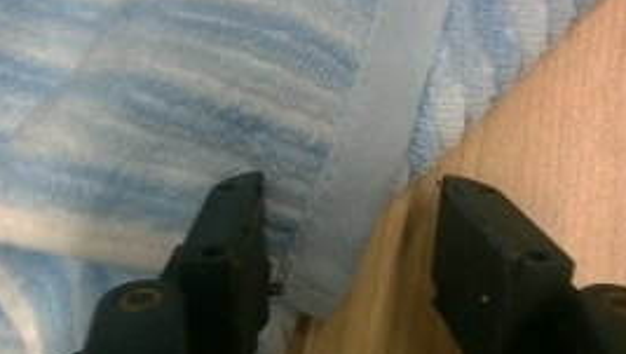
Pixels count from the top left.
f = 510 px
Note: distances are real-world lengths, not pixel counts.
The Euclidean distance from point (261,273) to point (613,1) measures 9.0cm.
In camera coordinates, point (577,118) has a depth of 10.9cm.
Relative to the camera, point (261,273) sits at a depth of 8.9cm.
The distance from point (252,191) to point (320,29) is 3.6cm.
